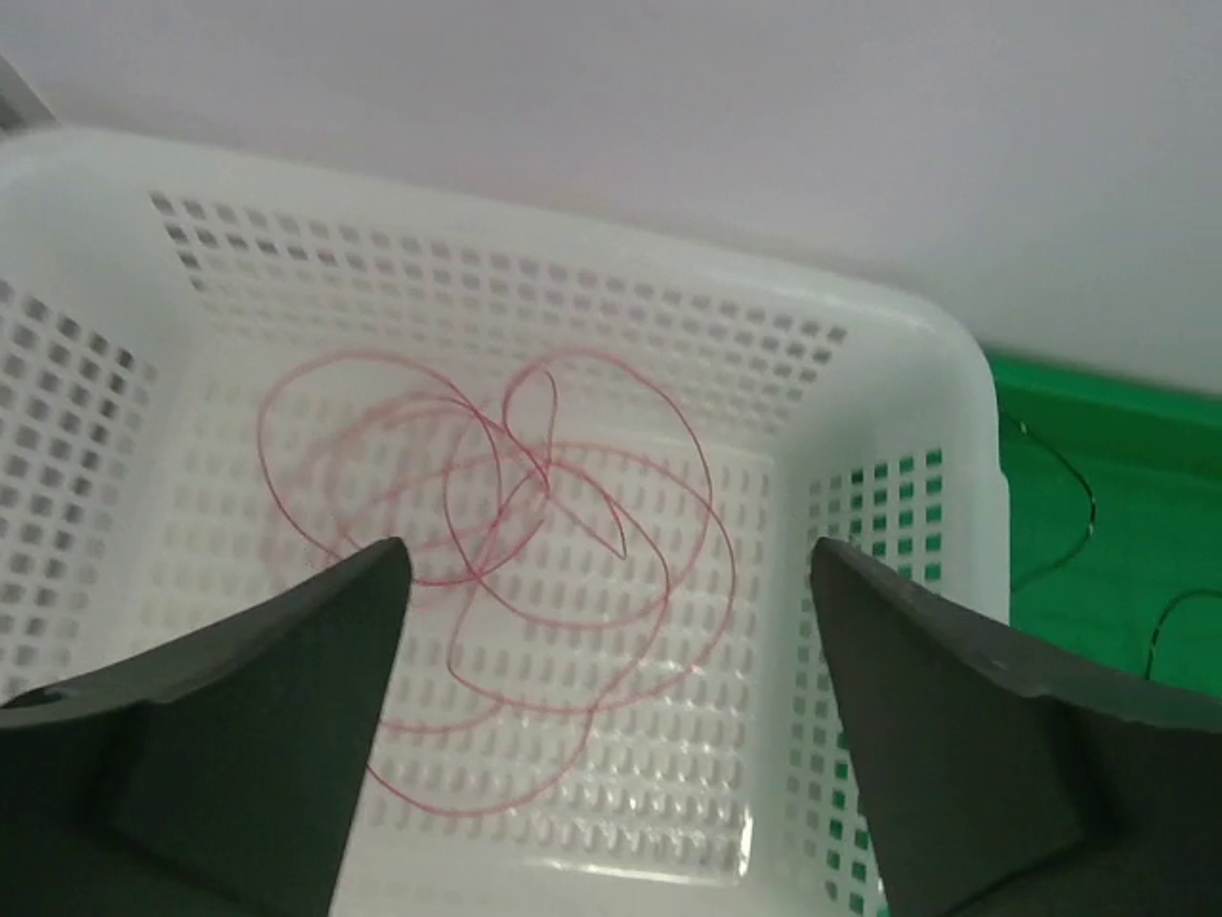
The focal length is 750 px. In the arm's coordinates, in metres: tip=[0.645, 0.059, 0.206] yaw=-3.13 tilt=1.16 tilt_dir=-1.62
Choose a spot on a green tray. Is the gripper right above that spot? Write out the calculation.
Green tray: at (1142, 444)
Where the gripper would land: (554, 623)
Gap right in the image ≈ 0.274 m
Gap up in the image ≈ 0.084 m
Image right, in the arm's axes = (cos(yaw), sin(yaw)) = (cos(-3.13), sin(-3.13)) = (-1.000, -0.012)
Image up, in the arm's axes = (-sin(yaw), cos(yaw)) = (0.012, -1.000)
Move = gap right · image right + gap up · image up = 0.274 · (-1.000, -0.012) + 0.084 · (0.012, -1.000) = (-0.273, -0.087) m
Goal = tip + move = (0.645, 0.059) + (-0.273, -0.087) = (0.372, -0.028) m
Length of the move = √((-0.273)² + (-0.087)²) = 0.287 m
Lined up (within 0.02 m)? 0.287 ≥ 0.02, so no
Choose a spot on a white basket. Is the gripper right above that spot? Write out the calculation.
White basket: at (172, 276)
Where the gripper would land: (554, 623)
Gap right in the image ≈ -0.152 m
Gap up in the image ≈ 0.124 m
Image right, in the arm's axes = (cos(yaw), sin(yaw)) = (cos(-3.13), sin(-3.13)) = (-1.000, -0.012)
Image up, in the arm's axes = (-sin(yaw), cos(yaw)) = (0.012, -1.000)
Move = gap right · image right + gap up · image up = -0.152 · (-1.000, -0.012) + 0.124 · (0.012, -1.000) = (0.153, -0.122) m
Goal = tip + move = (0.645, 0.059) + (0.153, -0.122) = (0.798, -0.063) m
Length of the move = √(0.153² + (-0.122)²) = 0.196 m
Lined up (within 0.02 m)? 0.196 ≥ 0.02, so no
